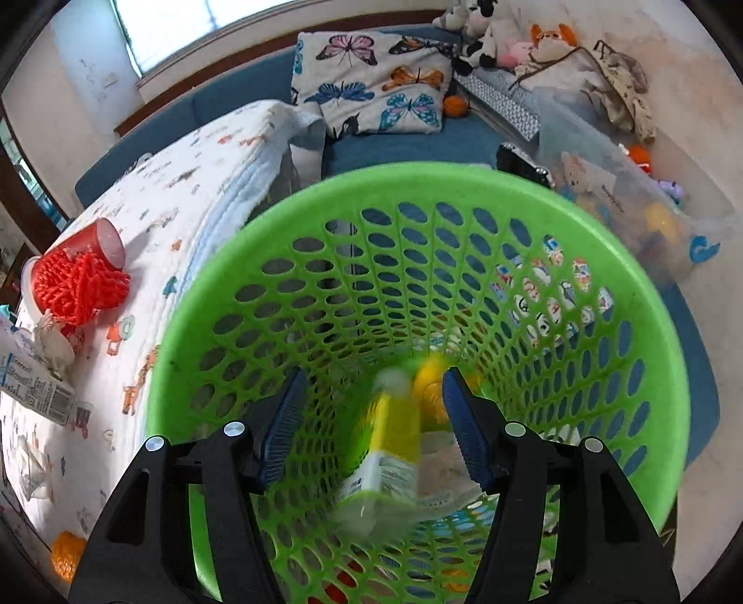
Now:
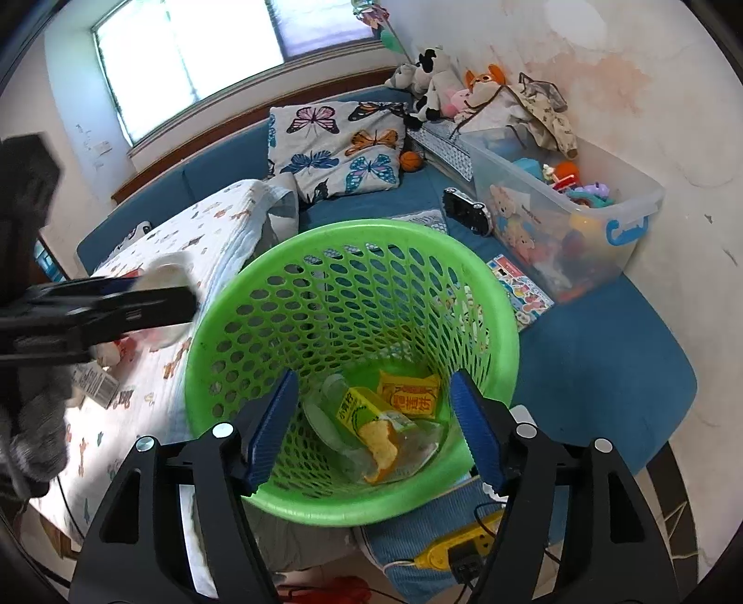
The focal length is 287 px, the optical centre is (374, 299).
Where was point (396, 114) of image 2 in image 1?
[444, 54]
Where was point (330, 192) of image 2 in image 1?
[361, 127]
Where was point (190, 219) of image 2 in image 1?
[188, 147]
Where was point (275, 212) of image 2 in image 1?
[298, 142]
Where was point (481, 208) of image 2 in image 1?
[544, 174]
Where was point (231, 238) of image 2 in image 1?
[236, 172]
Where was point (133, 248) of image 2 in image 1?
[120, 184]
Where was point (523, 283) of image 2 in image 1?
[585, 273]
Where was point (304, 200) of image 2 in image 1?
[330, 134]
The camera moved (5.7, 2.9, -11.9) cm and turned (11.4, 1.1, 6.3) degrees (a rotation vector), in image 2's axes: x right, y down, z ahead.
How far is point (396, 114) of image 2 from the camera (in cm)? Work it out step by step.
Same point in image 1: (444, 54)
Lens distortion: too large to triangulate
Estimated depth ≈ 102.5 cm
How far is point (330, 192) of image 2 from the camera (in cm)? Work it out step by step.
Same point in image 1: (361, 127)
Lens distortion: too large to triangulate
Estimated depth ≈ 102.2 cm
